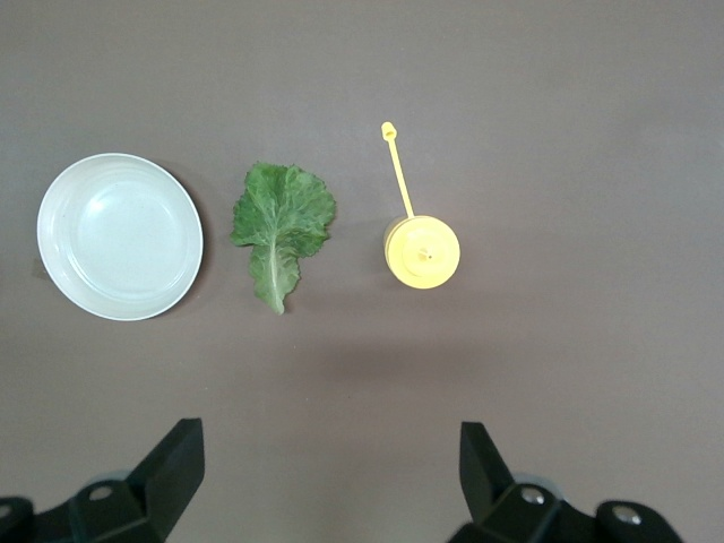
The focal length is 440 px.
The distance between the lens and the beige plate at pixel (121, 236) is 53 cm.
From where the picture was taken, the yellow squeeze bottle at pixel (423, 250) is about 36 cm away.
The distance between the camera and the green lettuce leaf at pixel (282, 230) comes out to 52 cm.
